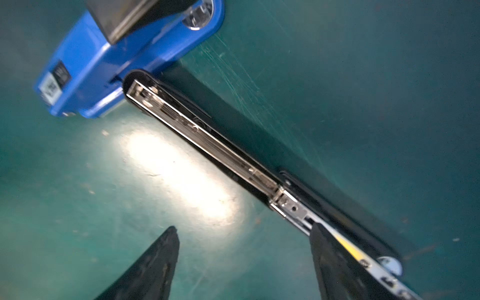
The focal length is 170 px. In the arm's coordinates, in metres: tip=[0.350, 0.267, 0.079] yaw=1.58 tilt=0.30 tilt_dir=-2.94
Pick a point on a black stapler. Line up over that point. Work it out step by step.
Black stapler: pixel (207, 145)
Going straight down, the gripper lands at: (242, 192)
Error right in the image ~ -0.028 m
Error up in the image ~ 0.037 m
Image right, in the arm's axes = (cos(yaw), sin(yaw)) = (cos(1.58), sin(1.58)) = (-0.009, 1.000)
Image up, in the arm's axes = (-sin(yaw), cos(yaw)) = (-1.000, -0.009)
Move = error right * image right + error up * image up = -0.028 * (-0.009, 1.000) + 0.037 * (-1.000, -0.009) = (-0.037, -0.028) m
Goal = tip + move = (0.350, 0.267) + (-0.037, -0.028) = (0.313, 0.239) m
Distance to move = sqrt((-0.037)**2 + (-0.028)**2) = 0.046 m
Lined up to begin with (within 0.02 m)? 0.046 >= 0.02, so no
